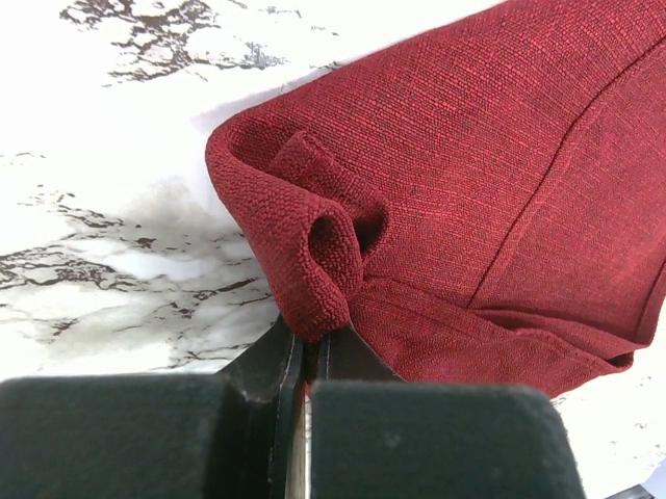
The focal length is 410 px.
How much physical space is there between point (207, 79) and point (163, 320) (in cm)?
7.7

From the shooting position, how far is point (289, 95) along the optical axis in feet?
0.377

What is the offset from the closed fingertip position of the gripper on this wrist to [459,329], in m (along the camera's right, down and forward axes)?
(0.062, 0.015, 0.033)

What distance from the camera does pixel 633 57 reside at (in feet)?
0.501

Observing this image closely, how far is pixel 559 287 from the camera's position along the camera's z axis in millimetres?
207

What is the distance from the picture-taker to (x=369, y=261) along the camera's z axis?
5.81 inches

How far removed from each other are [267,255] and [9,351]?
8.3 centimetres

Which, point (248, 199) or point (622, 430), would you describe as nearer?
point (248, 199)

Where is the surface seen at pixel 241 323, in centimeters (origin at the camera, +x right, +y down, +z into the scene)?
(-3.4, 2.5, 14.8)

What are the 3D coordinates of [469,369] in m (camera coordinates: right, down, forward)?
(0.069, 0.060, 0.210)

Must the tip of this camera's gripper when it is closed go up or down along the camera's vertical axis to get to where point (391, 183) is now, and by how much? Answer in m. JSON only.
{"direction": "up", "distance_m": 0.043}

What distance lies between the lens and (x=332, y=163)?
0.411 ft

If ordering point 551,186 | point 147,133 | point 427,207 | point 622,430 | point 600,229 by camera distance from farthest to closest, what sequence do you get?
point 622,430, point 600,229, point 551,186, point 427,207, point 147,133

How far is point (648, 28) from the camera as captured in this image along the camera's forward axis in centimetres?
14.8

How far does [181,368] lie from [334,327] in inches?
2.77

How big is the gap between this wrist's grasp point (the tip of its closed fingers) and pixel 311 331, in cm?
4.4

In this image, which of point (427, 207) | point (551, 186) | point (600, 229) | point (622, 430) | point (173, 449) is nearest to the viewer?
point (173, 449)

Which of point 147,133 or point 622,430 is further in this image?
point 622,430

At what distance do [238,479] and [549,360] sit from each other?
0.735 ft

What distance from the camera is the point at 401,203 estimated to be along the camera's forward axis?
0.144m

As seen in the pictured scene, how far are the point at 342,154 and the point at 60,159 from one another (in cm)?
7.6

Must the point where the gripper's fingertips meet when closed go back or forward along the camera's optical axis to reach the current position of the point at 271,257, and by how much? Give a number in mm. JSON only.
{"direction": "back", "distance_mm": 39}

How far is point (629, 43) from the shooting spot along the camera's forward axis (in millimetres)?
148

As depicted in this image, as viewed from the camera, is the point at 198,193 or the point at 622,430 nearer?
the point at 198,193

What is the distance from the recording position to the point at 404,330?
0.559 ft

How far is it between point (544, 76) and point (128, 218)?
14.5 cm

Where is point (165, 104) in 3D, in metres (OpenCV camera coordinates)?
(-0.044, -0.039, 0.105)
